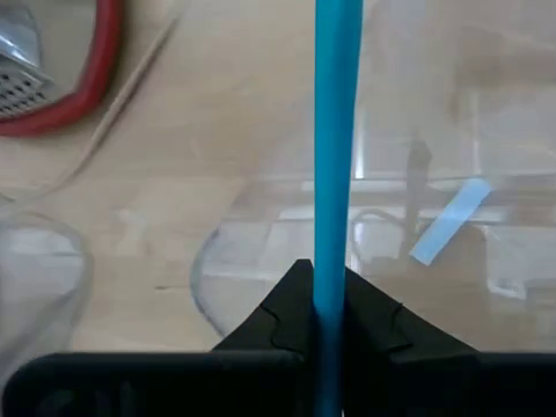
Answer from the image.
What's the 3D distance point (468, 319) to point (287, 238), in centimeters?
Approximately 8.4 cm.

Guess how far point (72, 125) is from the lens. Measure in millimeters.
Point (72, 125) sits about 253 mm away.

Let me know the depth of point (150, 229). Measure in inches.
That's 8.6 in.

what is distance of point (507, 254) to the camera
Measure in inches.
Roughly 5.6 in.

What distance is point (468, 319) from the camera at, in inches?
5.7 in from the camera.

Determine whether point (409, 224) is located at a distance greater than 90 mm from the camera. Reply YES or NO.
YES

